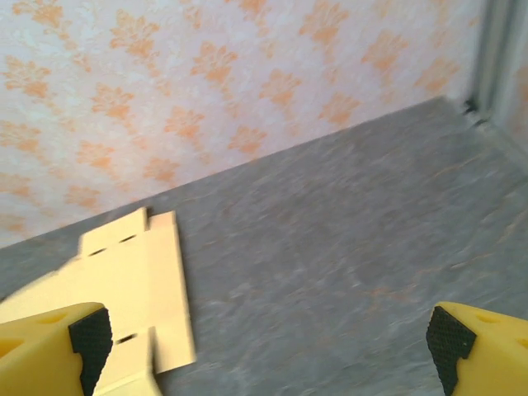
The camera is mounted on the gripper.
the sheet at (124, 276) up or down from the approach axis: down
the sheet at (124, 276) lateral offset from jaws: left by 0.18 metres
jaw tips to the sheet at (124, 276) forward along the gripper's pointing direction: 0.24 metres
